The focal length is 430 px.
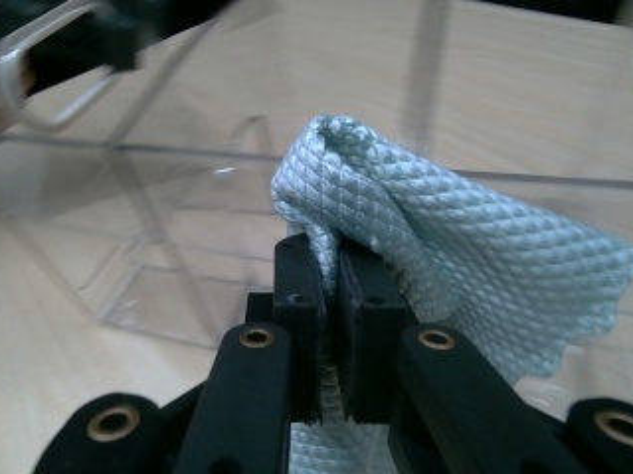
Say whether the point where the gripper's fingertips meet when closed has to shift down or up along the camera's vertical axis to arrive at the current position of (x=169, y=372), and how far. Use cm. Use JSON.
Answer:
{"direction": "down", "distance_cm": 5.9}

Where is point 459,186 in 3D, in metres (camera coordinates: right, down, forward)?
(0.030, -0.011, 0.093)

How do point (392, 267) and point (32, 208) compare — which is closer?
point (392, 267)

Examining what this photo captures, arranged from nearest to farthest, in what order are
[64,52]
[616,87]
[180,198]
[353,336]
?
[353,336] < [64,52] < [180,198] < [616,87]

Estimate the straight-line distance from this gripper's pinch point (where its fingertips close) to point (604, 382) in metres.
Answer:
0.150

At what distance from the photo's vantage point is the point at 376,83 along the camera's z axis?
38.1 centimetres

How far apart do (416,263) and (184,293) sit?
16.9 centimetres

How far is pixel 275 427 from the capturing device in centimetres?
5.1

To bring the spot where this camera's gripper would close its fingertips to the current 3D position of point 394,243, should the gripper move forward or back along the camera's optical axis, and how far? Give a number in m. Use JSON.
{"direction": "back", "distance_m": 0.019}

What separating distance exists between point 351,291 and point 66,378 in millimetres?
188

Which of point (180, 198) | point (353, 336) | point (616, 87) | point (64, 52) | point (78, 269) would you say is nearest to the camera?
point (353, 336)

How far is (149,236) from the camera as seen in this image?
26.8 cm

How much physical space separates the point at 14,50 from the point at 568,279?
232 mm

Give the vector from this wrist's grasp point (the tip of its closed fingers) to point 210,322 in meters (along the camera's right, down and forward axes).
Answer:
(-0.054, 0.038, 0.106)

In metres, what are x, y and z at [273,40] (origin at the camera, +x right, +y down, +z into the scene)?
(-0.048, -0.219, 0.474)

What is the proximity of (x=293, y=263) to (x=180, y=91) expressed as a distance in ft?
1.218

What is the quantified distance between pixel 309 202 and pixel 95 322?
0.604 ft

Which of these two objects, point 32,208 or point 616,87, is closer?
point 32,208

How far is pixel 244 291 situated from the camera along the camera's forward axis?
23.2 centimetres

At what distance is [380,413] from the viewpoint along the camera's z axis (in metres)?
0.077

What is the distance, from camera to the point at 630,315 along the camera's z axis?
0.208m

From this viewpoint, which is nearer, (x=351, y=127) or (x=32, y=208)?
(x=351, y=127)

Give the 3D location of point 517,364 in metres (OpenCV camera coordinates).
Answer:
(0.050, 0.032, 0.113)

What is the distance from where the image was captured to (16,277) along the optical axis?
0.822 ft

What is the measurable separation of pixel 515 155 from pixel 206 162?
8.48 inches

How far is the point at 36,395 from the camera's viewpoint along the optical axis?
7.71 inches

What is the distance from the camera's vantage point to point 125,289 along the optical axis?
0.782 feet
